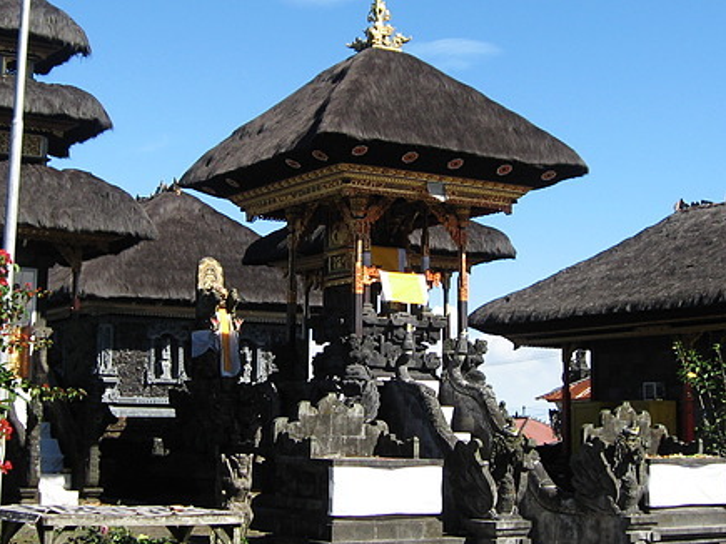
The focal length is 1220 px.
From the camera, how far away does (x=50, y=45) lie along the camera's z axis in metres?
21.9

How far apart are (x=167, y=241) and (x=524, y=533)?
1749 centimetres

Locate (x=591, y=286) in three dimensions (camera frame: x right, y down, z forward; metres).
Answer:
(4.97, 0.31, 26.78)

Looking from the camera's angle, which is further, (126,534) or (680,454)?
(680,454)

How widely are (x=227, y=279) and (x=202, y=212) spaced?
2.66m

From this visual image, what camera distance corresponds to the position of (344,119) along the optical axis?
64.2 feet

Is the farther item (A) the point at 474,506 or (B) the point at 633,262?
(B) the point at 633,262

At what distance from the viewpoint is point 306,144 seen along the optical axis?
1954 cm

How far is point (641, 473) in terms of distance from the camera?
15.4 meters

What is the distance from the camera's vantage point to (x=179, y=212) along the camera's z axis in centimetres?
3097

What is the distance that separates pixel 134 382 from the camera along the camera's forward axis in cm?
2849

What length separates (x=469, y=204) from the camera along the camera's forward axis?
71.9ft

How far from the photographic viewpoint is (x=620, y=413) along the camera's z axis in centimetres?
1786

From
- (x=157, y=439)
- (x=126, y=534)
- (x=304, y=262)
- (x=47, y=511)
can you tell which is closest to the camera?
(x=47, y=511)

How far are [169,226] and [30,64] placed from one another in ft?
27.2

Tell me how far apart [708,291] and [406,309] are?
5.92m

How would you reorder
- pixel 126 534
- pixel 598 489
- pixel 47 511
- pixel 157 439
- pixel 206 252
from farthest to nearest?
pixel 206 252 → pixel 157 439 → pixel 598 489 → pixel 126 534 → pixel 47 511

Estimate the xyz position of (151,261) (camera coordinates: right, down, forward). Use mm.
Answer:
(-5008, -257, 28761)

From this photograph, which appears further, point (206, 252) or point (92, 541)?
point (206, 252)

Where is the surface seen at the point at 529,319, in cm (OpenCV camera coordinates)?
(365, 104, 2691)

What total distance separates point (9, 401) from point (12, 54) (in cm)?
1115

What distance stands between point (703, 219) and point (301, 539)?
56.5 feet

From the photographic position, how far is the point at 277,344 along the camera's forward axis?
21.9 meters
